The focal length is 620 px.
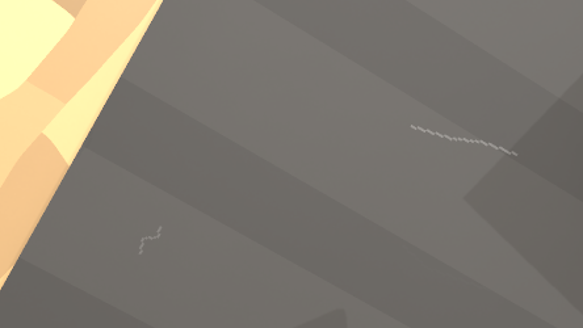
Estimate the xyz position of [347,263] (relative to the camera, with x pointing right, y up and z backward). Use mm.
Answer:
(14, -24, -151)

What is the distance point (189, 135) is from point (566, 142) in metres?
0.091

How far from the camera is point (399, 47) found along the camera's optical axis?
0.145 metres

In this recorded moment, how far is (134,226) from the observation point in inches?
5.80

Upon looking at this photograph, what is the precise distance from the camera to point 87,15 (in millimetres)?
143

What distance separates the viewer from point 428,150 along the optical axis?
149 millimetres

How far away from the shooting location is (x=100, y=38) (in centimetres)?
14.4

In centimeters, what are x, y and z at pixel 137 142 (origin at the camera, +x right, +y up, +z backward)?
(-3.6, 0.5, -14.5)

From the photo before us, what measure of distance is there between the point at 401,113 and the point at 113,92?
0.219ft

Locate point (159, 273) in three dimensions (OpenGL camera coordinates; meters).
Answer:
(-0.031, -0.026, -0.149)

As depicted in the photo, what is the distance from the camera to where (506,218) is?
15.2 centimetres

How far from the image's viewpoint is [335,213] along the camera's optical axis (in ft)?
0.490

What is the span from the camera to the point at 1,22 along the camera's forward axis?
14.2 centimetres

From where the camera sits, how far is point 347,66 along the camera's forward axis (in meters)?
0.145
